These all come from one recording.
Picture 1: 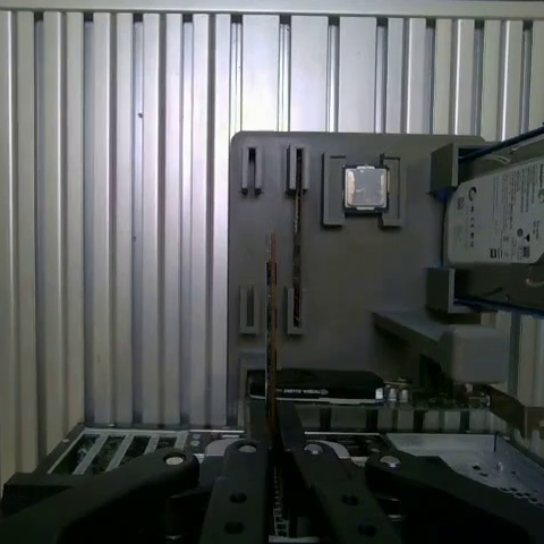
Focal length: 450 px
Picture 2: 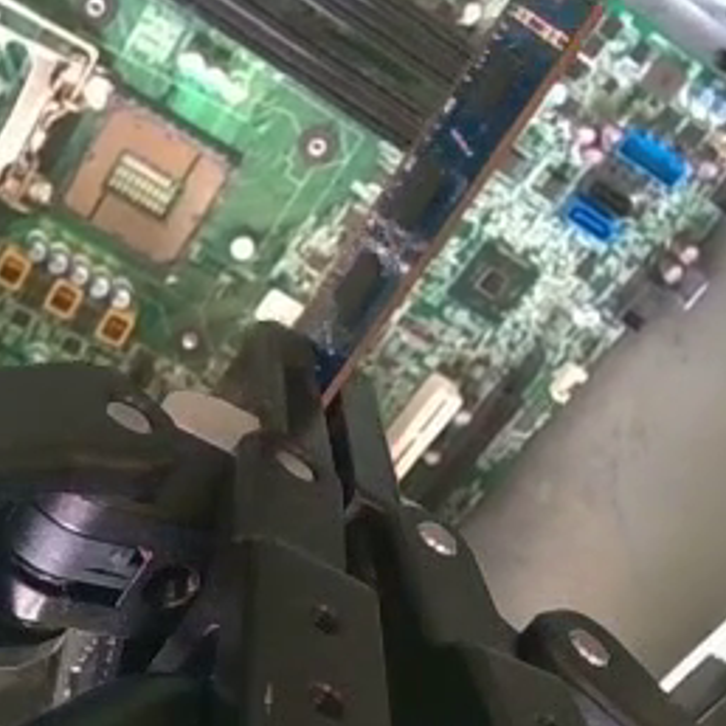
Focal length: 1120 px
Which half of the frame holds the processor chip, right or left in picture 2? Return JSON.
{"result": "left"}

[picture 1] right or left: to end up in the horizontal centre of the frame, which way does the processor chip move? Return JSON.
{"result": "left"}

